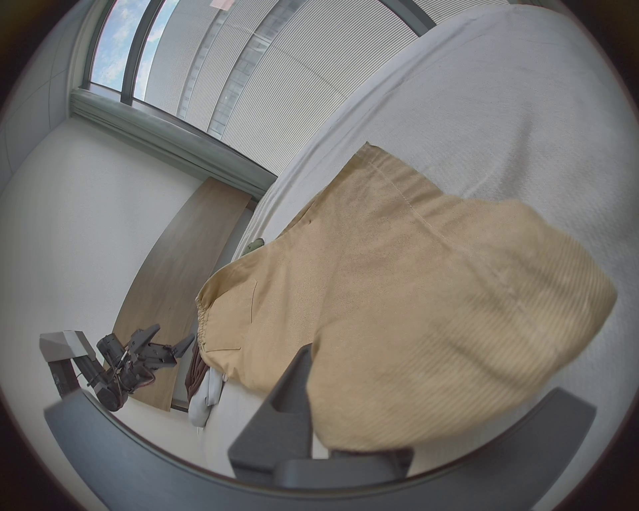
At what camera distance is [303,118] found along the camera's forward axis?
88.5 cm

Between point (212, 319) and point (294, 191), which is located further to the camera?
point (294, 191)

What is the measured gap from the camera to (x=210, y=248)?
37.90 inches

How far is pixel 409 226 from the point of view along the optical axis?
100 mm

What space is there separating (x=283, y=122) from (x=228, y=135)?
0.424 meters

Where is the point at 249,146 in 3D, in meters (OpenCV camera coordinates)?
(-0.492, -0.778, 1.057)

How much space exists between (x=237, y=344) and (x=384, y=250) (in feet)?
0.696

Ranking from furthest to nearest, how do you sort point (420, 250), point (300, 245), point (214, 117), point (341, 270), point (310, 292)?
point (214, 117) → point (300, 245) → point (310, 292) → point (341, 270) → point (420, 250)

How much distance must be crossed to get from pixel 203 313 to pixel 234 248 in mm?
864

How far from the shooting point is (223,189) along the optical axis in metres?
1.182

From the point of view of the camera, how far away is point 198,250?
91.5 centimetres

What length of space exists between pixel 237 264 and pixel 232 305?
7.6 cm

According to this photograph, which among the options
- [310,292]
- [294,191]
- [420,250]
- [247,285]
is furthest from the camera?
[294,191]

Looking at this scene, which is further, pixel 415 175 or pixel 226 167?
pixel 226 167

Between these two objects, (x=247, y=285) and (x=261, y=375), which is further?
(x=247, y=285)

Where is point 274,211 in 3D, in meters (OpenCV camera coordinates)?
(-0.141, -0.146, 0.541)

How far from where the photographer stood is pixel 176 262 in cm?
81.2

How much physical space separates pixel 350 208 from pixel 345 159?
14.1cm

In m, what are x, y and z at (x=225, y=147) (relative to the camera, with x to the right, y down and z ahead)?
(-0.665, -0.779, 1.020)

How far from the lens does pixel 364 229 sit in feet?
0.428

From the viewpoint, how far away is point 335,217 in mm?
181

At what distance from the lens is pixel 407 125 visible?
153 millimetres

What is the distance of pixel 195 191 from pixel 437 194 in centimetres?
140.8
